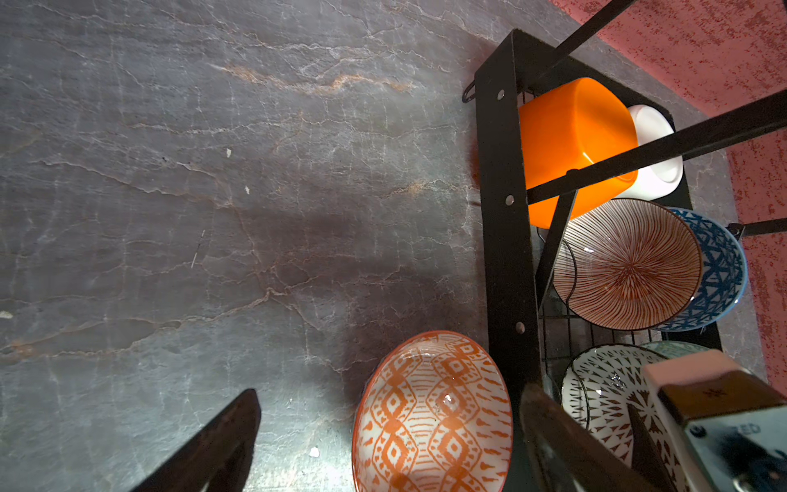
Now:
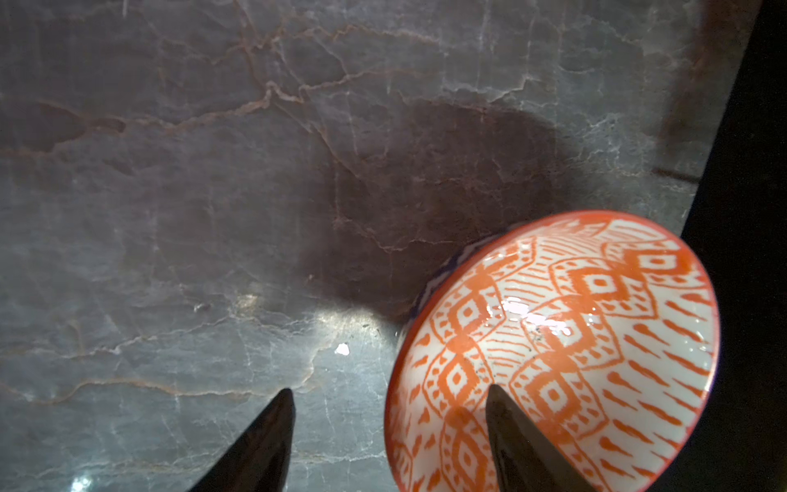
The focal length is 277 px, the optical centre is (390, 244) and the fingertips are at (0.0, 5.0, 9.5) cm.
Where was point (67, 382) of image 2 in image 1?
out of view
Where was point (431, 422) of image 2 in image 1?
[381, 485]
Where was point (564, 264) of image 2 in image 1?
[437, 358]
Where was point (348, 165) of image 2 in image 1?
[313, 324]
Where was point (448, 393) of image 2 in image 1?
[389, 464]
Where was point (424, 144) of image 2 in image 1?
[354, 305]
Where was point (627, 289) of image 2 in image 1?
[467, 366]
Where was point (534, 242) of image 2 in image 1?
[418, 349]
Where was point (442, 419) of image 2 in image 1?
[387, 483]
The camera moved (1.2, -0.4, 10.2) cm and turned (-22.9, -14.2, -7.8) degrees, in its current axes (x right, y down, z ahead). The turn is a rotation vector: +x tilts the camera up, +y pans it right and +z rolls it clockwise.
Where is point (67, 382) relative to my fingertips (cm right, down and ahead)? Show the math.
In image 1: out of view, so can't triangulate
Depth by eye: about 11.8 cm
Right of the camera: about -13.8 cm
Down from the camera: about 5.6 cm
Offset = (right, down, depth) - fingertips = (-13.8, 5.6, 11.8) - (0.0, 5.0, 9.5) = (-13.8, 0.6, 2.3) cm
Would closing now pinch that exact spot? no
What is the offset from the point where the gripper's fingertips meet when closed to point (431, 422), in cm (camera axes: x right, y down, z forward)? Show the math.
In image 1: (381, 485)
Lens distortion: small
Without the rotation = (381, 485) rotated by (22.9, 14.2, 7.8) degrees = (426, 337)
Disparity in y = 337 - 422 = -85 px
Pixels from centre = 337 - 244 = 93 px
Depth = (focal length * move down - pixels from centre * move ahead) / disparity = (277 * (-0.4) - 93 * 10.2) / (-85) = (-110.8 - 948.6) / (-85) = -1059.4 / (-85) = 12.5 cm
Right of the camera: about 1.9 cm
Down from the camera: about 7.6 cm
Offset = (right, down, depth) - fingertips = (1.9, 7.6, 12.5) - (0.0, 5.0, 9.5) = (1.9, 2.6, 3.0) cm
Would closing now pinch that exact spot? no
